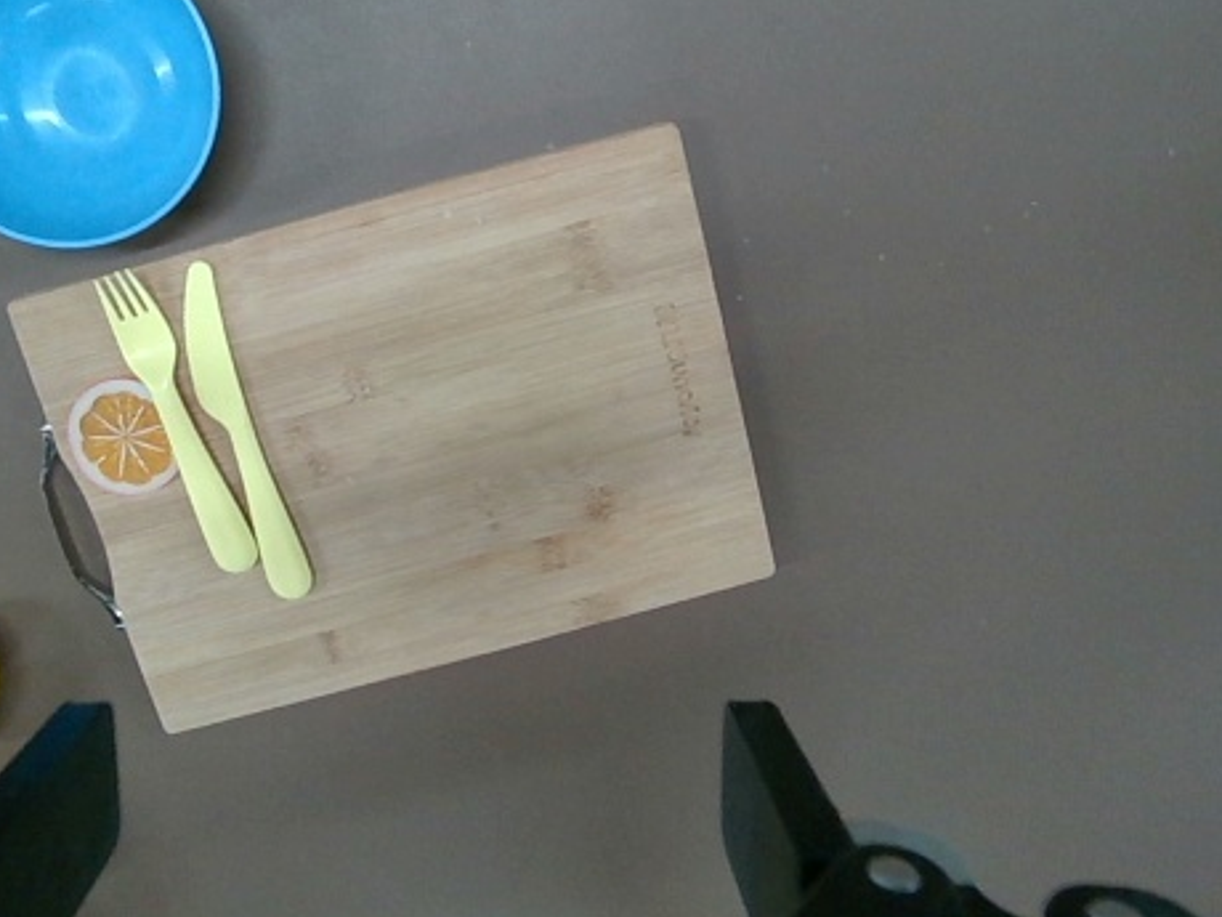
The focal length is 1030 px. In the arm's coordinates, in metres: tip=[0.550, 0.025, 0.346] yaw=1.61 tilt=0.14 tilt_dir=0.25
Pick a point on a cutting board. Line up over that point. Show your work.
Cutting board: at (487, 365)
Going straight down, the gripper lands at: (443, 305)
Offset right in the picture ~ 0.021 m
Offset up in the picture ~ -0.030 m
Picture right, in the arm's axes = (cos(yaw), sin(yaw)) = (cos(1.61), sin(1.61)) = (-0.039, 0.999)
Picture up, in the arm's axes = (-sin(yaw), cos(yaw)) = (-0.999, -0.039)
Move = offset right * picture right + offset up * picture up = 0.021 * (-0.039, 0.999) + (-0.030) * (-0.999, -0.039) = (0.029, 0.022) m
Goal = tip + move = (0.550, 0.025) + (0.029, 0.022) = (0.579, 0.047) m
Distance to move = sqrt(0.029**2 + 0.022**2) = 0.036 m
Lined up before moving (within 0.02 m)? 0.036 >= 0.02, so no
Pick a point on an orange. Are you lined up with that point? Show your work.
Orange: at (115, 431)
Going straight down, the gripper lands at: (443, 305)
Offset right in the picture ~ -0.159 m
Offset up in the picture ~ -0.057 m
Picture right, in the arm's axes = (cos(yaw), sin(yaw)) = (cos(1.61), sin(1.61)) = (-0.039, 0.999)
Picture up, in the arm's axes = (-sin(yaw), cos(yaw)) = (-0.999, -0.039)
Move = offset right * picture right + offset up * picture up = -0.159 * (-0.039, 0.999) + (-0.057) * (-0.999, -0.039) = (0.063, -0.157) m
Goal = tip + move = (0.550, 0.025) + (0.063, -0.157) = (0.613, -0.132) m
Distance to move = sqrt(0.063**2 + (-0.157)**2) = 0.169 m
Lined up (within 0.02 m)? 0.169 >= 0.02, so no
